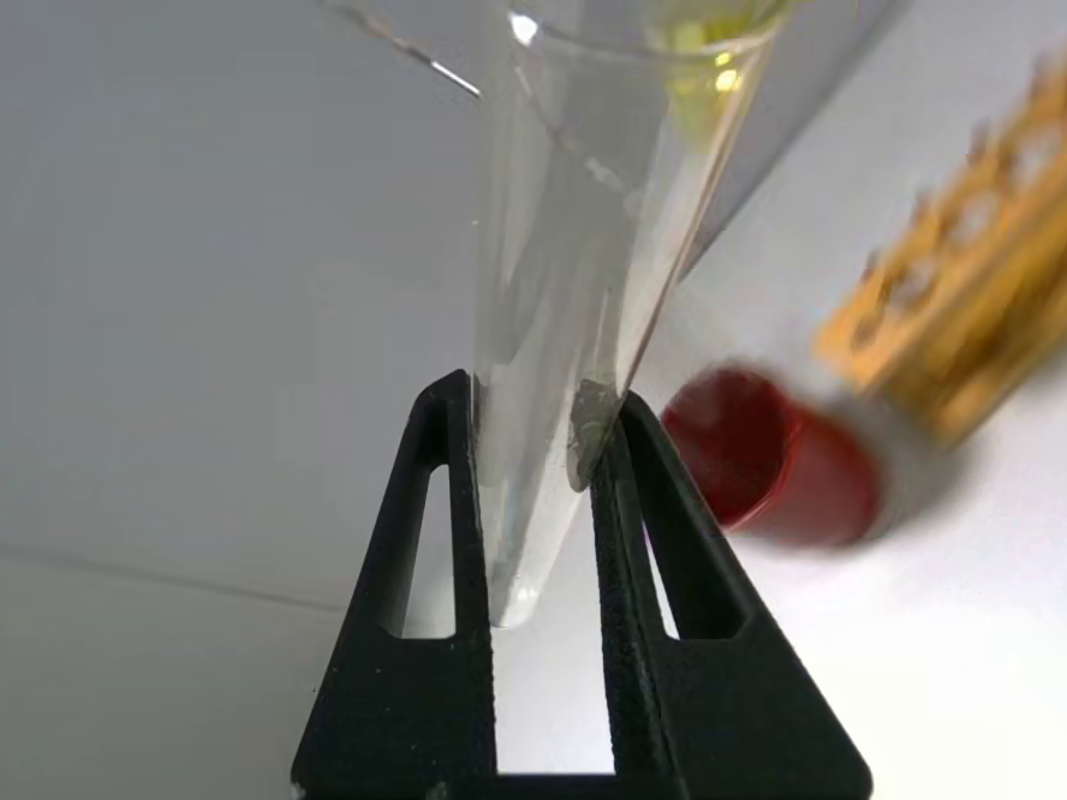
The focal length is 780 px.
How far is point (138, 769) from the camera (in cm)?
74.6
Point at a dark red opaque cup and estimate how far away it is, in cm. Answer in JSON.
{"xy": [786, 472], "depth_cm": 32.7}
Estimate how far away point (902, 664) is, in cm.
34.6
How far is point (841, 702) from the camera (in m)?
0.362
